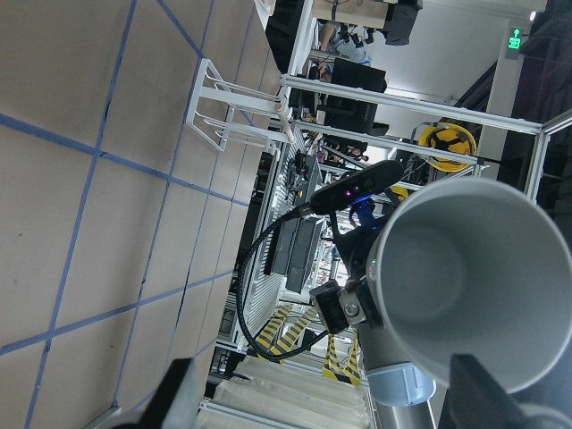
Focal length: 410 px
The camera is separated from the point at (146, 306) by 31.6in.
The camera sees the point at (82, 407) at a depth of 25.6in.
Seen from the camera, the point at (184, 352) lies at a depth of 43.9in.
The camera depth at the point at (139, 40) is 22.4in.
In this image, the depth of the point at (9, 234) is roughly 16.7in.
In camera coordinates, the point at (17, 154) has a depth of 16.1in.
